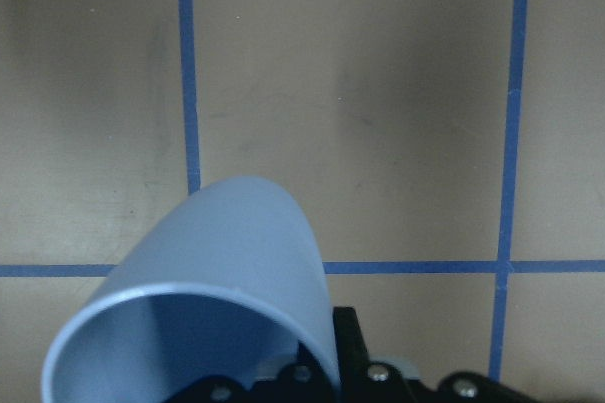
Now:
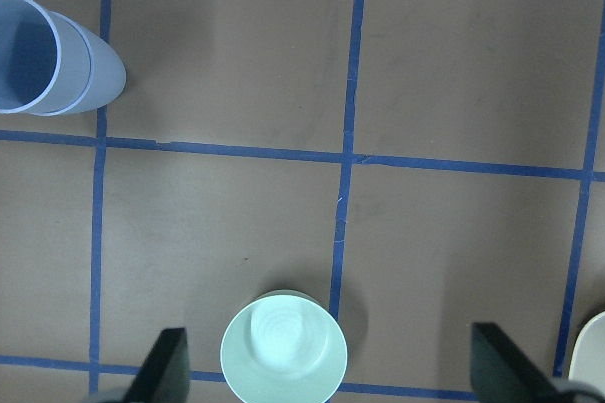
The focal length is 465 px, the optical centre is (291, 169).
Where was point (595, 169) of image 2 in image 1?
[512, 259]
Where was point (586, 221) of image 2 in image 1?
[506, 320]
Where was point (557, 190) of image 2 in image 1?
[467, 287]
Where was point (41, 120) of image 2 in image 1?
out of view
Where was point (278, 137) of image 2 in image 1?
[109, 251]
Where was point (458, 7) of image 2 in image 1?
[320, 70]
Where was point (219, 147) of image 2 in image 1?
[36, 269]
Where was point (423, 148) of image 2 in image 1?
hidden
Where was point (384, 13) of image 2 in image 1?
[224, 85]
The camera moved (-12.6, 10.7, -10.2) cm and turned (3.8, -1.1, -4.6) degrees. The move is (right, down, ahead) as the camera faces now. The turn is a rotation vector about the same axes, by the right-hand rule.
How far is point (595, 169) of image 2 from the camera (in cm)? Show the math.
Match in image 1: (512, 259)
Lens distortion: small
With the camera's turn undone = (512, 259) rotated by (-3.8, 1.1, 4.6) degrees = (517, 311)
Shift in y = 311 - 169 = 142 px
Pixels from centre = 311 - 169 = 142 px
Depth = (focal length * move down - pixels from centre * move ahead) / shift = (465 * 10.7 - 142 * (-10.2)) / 142 = (4975.5 - (-1448.4)) / 142 = 6423.9 / 142 = 45.2 cm
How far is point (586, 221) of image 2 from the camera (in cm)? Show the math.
Match in image 1: (506, 320)
Lens distortion: small
With the camera's turn undone = (506, 320) rotated by (-3.8, 1.1, 4.6) degrees = (508, 374)
Shift in y = 374 - 221 = 153 px
Pixels from centre = 374 - 169 = 205 px
Depth = (focal length * move down - pixels from centre * move ahead) / shift = (465 * 10.7 - 205 * (-10.2)) / 153 = (4975.5 - (-2091)) / 153 = 7066.5 / 153 = 46.2 cm
